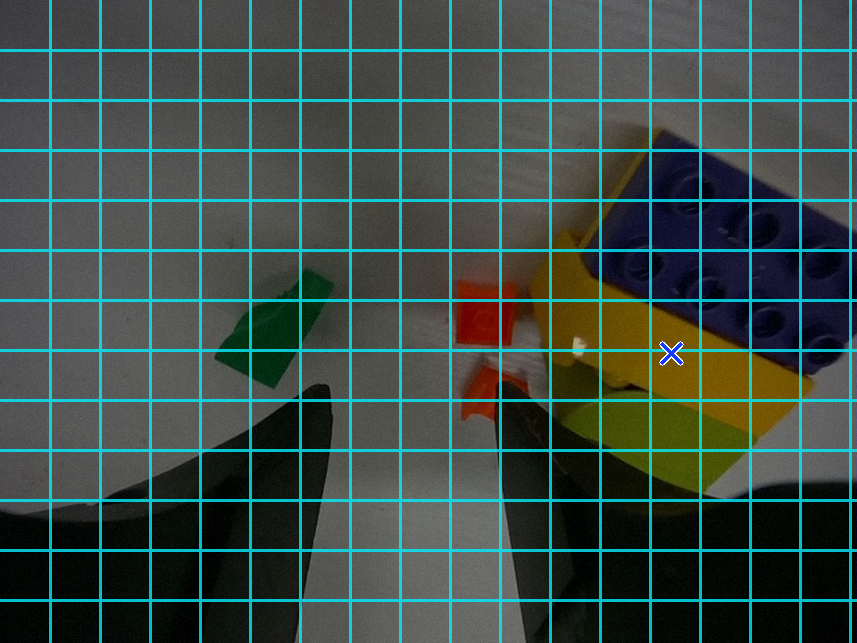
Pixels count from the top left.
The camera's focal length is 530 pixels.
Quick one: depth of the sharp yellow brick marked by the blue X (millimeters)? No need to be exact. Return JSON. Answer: {"answer_mm": 120}
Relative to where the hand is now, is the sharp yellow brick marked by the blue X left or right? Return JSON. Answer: {"answer": "right"}
